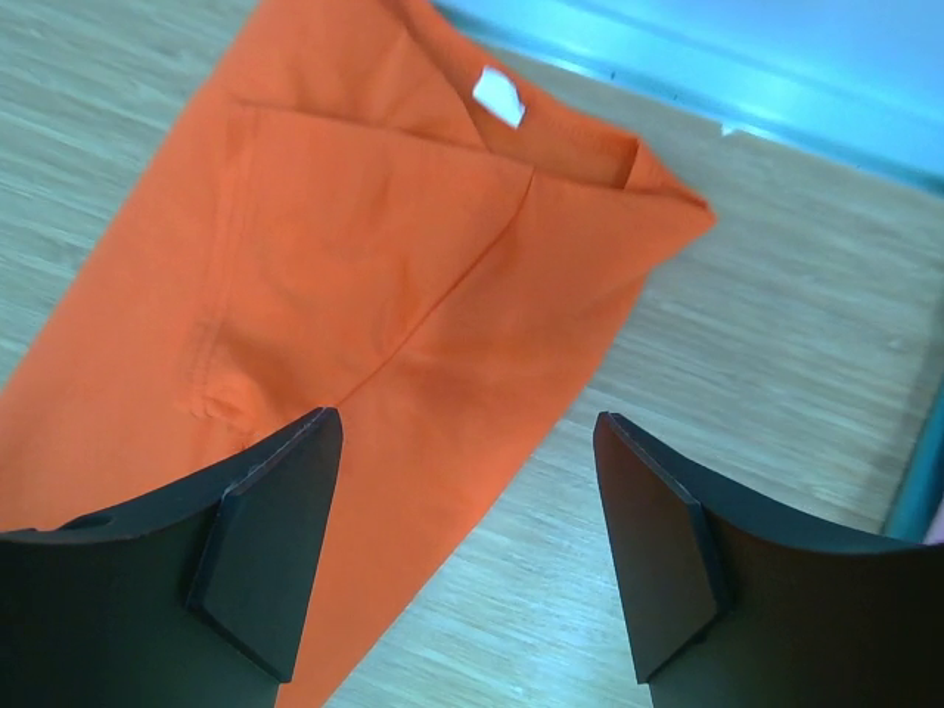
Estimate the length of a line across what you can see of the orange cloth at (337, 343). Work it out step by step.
Physical span ≈ 22.8 cm
Endpoints: (124, 206), (522, 463)
Apparent span = √((522 − 124)² + (463 − 206)²) = 474 px
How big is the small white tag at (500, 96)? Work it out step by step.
Physical span ≈ 2.6 cm
Endpoints: (479, 78), (522, 114)
Apparent span = √((522 − 479)² + (114 − 78)²) = 56 px
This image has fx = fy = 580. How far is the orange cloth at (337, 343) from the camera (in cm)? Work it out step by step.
Distance from the camera = focal length × physical span ÷ apparent span = 580 × 22.8 ÷ 474 = 27.9 cm
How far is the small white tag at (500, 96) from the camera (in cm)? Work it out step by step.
Distance from the camera = focal length × physical span ÷ apparent span = 580 × 2.6 ÷ 56 = 26.9 cm
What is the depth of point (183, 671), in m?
0.07
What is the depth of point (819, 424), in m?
0.26
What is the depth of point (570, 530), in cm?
26.7
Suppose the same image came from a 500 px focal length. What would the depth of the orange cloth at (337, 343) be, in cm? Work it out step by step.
Distance from the camera = focal length × physical span ÷ apparent span = 500 × 22.8 ÷ 474 = 24.1 cm
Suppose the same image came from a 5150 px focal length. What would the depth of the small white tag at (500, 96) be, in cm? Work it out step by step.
Distance from the camera = focal length × physical span ÷ apparent span = 5150 × 2.6 ÷ 56 = 239.1 cm
